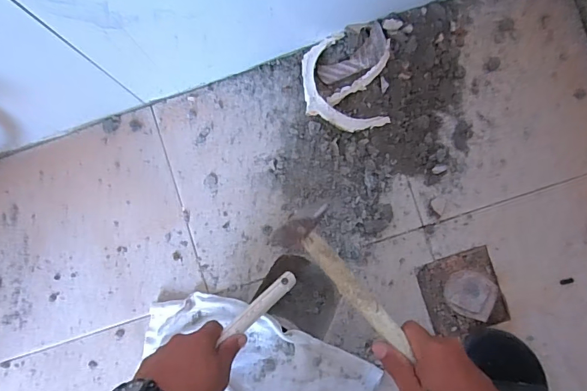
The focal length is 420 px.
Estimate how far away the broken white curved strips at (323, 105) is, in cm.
55.0
